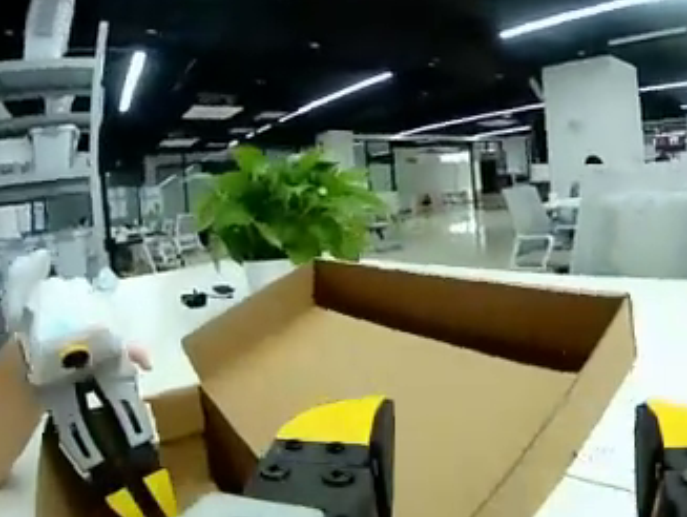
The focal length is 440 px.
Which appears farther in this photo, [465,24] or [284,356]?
[465,24]

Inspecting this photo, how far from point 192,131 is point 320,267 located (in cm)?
583.5

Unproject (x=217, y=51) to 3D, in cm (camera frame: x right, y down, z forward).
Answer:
(-143.5, -198.6, 408.1)

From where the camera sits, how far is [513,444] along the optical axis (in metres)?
0.18

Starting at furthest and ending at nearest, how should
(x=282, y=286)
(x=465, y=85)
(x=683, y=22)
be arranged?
(x=465, y=85)
(x=683, y=22)
(x=282, y=286)

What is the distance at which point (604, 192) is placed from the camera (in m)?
0.97

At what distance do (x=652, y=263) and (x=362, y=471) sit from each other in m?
1.07

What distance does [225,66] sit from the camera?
4.44m

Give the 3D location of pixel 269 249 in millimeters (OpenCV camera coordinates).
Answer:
(-130, -14, 770)

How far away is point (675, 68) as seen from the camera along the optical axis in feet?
11.65

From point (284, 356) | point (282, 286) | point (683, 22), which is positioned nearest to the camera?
point (284, 356)

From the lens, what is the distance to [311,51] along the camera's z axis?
4221 millimetres

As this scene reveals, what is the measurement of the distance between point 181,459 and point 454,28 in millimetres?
4136

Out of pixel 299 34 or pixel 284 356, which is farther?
pixel 299 34

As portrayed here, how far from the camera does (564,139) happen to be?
4.09 meters

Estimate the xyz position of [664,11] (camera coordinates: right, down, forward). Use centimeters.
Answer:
(271.7, -223.5, 270.8)

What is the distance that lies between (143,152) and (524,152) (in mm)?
4966

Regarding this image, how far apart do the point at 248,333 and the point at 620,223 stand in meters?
0.95

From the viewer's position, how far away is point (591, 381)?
14.9 cm

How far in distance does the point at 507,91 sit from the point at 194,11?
133.59 inches

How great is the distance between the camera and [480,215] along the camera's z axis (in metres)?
4.39

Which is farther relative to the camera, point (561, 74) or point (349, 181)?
point (561, 74)

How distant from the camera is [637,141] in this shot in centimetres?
375.8
